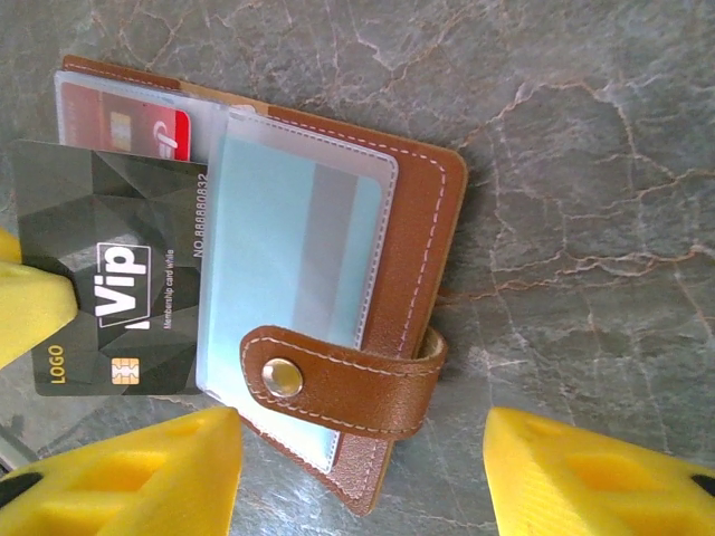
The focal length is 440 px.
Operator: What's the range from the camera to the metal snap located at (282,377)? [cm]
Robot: 9.7 cm
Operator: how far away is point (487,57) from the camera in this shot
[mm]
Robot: 90 mm
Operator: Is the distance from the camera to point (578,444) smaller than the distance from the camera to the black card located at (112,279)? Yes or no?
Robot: Yes
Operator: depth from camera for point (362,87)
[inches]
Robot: 4.2 in
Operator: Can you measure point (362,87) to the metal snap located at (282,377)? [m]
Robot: 0.072 m
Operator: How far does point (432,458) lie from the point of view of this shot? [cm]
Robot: 12.2 cm
